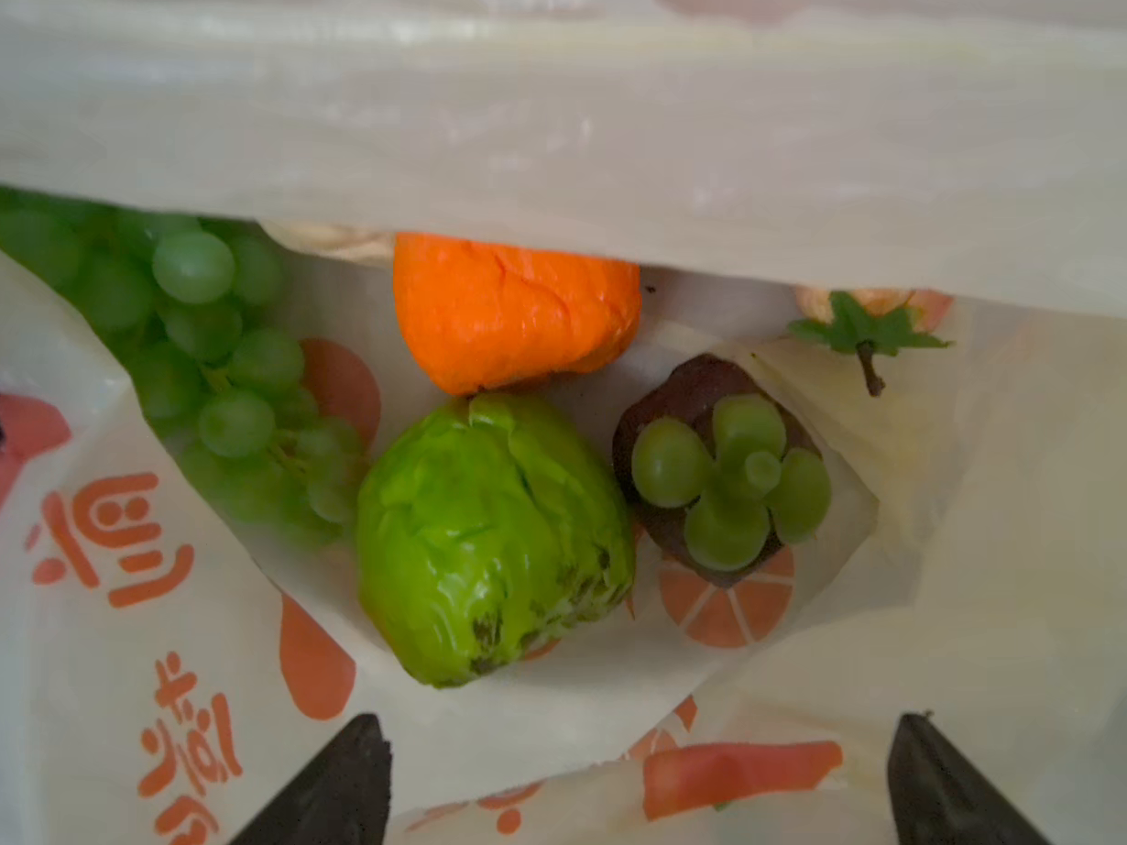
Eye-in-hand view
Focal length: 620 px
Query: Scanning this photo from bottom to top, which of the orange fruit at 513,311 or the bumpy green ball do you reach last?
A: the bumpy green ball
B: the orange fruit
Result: B
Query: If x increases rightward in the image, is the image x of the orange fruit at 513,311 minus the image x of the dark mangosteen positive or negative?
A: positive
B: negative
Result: B
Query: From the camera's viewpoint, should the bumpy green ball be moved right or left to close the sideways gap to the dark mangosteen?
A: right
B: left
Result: A
